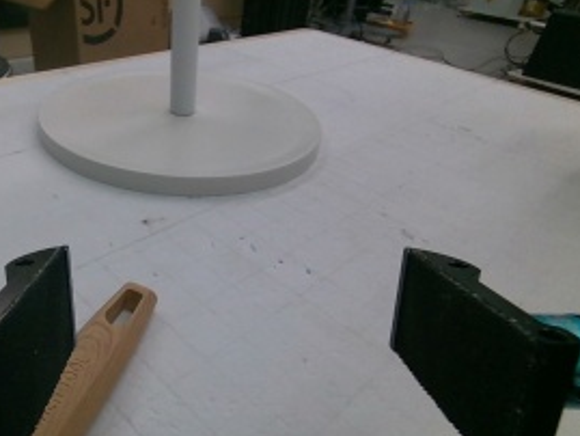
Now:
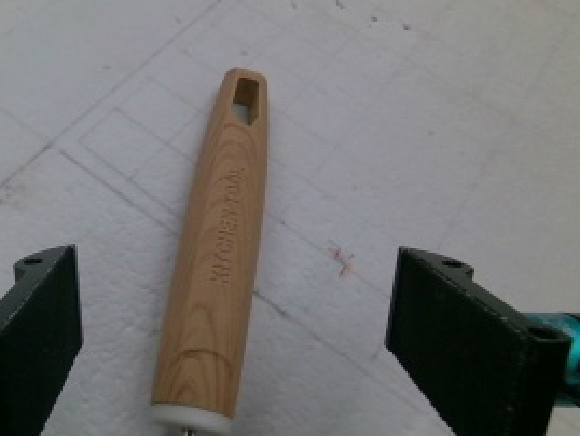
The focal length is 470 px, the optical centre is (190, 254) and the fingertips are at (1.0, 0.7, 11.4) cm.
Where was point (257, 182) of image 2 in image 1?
[98, 374]
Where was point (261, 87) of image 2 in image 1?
[145, 299]
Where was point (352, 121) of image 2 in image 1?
[231, 340]
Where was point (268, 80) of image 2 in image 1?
[159, 296]
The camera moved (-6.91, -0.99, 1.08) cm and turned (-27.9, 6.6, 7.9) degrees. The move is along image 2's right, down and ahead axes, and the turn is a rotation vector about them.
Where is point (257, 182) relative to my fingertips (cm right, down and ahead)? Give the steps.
In image 1: (98, 374)
Lens distortion: small
Without the rotation = (98, 374) rotated by (27.9, -6.6, -7.9) degrees = (42, 157)
Shift in x = 42 - 257 = -215 px
Pixels from centre = 42 - 190 = -148 px
Depth = (focal length · move right - pixels from centre · move ahead) / shift = (470 · (-6.91) - (-148) · 1.08) / (-215) = (-3247.7 - (-159.84)) / (-215) = -3087.86 / (-215) = 14.4 cm
Right of the camera = (x - centre x) · depth / focal length = (257 - 190) · 14.4 / 470 = 2.1 cm
Down from the camera = (y - centre y) · depth / focal length = (182 - 254) · 14.4 / 470 = -2.2 cm
Offset = (right, down, depth) - fingertips = (2.1, -2.2, 14.4) - (1.0, 0.7, 11.4) = (1.1, -2.9, 3.0) cm
Is that point where the fingertips would close? no
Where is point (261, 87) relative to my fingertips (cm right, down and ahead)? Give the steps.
In image 1: (145, 299)
Lens distortion: small
Without the rotation = (145, 299) rotated by (27.9, -6.6, -7.9) degrees = (73, 70)
Shift in x = 73 - 261 = -188 px
Pixels from centre = 73 - 190 = -117 px
Depth = (focal length · move right - pixels from centre · move ahead) / shift = (470 · (-6.91) - (-117) · 1.08) / (-188) = (-3247.7 - (-126.36)) / (-188) = -3121.34 / (-188) = 16.6 cm
Right of the camera = (x - centre x) · depth / focal length = (261 - 190) · 16.6 / 470 = 2.5 cm
Down from the camera = (y - centre y) · depth / focal length = (87 - 254) · 16.6 / 470 = -5.9 cm
Offset = (right, down, depth) - fingertips = (2.5, -5.9, 16.6) - (1.0, 0.7, 11.4) = (1.5, -6.6, 5.2) cm
Is that point where the fingertips would close? no
